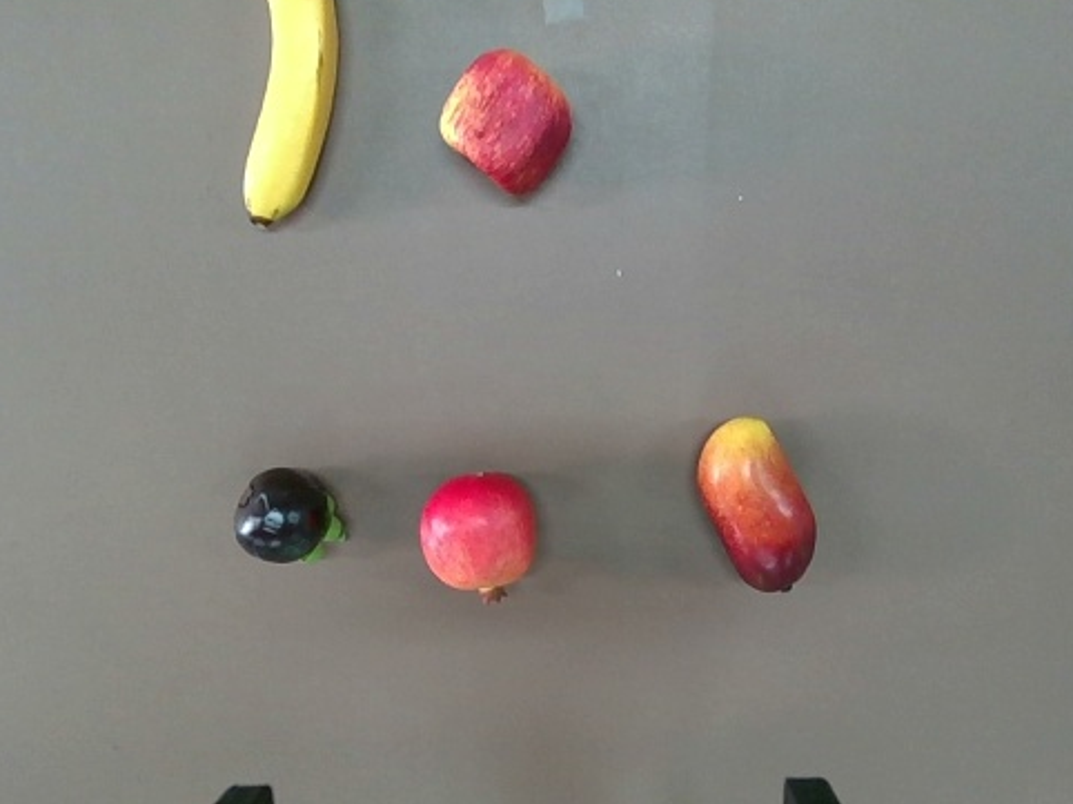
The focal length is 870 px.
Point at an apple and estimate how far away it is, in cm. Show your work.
Position in the image: (504, 123)
Endpoints: (459, 78), (560, 161)
Apparent span = sqrt((560 - 459)^2 + (161 - 78)^2) = 131 px
True span: about 7.3 cm
Distance = focal length * true span / apparent span = 870 * 7.3 / 131 = 48.5 cm
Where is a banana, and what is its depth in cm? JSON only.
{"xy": [297, 76], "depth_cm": 50.0}
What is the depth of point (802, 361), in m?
0.578
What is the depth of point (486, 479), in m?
0.567
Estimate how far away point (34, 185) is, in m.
0.544
